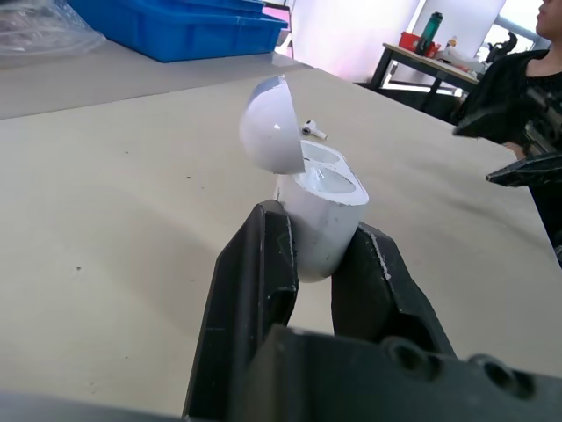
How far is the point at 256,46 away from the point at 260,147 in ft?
1.994

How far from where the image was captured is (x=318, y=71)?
2.135 ft

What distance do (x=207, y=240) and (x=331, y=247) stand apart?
11.7 centimetres

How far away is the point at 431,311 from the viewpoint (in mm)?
64

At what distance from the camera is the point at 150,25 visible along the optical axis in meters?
0.388

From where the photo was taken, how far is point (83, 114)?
26.6cm

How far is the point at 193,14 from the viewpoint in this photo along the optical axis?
1.356ft

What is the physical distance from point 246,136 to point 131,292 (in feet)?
0.342

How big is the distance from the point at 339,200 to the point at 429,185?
0.996 feet

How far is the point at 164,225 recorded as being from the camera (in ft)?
0.611

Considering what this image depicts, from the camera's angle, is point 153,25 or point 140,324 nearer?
point 140,324

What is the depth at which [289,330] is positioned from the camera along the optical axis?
1.88 inches

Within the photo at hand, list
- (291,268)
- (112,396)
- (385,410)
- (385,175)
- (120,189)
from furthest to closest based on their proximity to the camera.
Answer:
(385,175)
(120,189)
(112,396)
(291,268)
(385,410)

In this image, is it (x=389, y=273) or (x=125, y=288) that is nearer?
(x=389, y=273)

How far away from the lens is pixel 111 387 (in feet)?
0.381

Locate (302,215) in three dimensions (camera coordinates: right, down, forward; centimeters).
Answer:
(0.5, 0.1, 7.7)

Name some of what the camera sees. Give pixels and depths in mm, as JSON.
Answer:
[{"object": "case", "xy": [320, 211], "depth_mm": 75}]

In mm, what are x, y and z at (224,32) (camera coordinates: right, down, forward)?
(-81, -253, 491)
